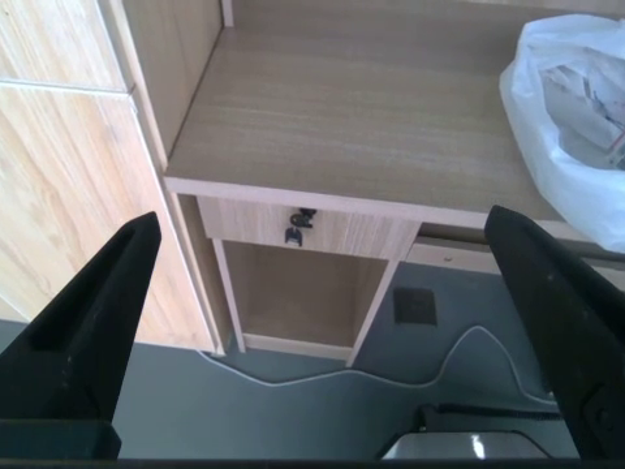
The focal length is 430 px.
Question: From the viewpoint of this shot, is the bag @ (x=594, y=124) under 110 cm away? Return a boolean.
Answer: true

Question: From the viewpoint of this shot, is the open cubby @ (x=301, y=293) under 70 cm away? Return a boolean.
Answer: false

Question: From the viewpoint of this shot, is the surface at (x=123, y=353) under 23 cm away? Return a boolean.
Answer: true

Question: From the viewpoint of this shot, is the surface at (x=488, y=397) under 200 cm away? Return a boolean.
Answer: true

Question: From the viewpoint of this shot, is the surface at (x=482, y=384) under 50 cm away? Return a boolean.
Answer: false

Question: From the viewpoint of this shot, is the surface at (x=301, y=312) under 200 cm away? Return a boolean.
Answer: true

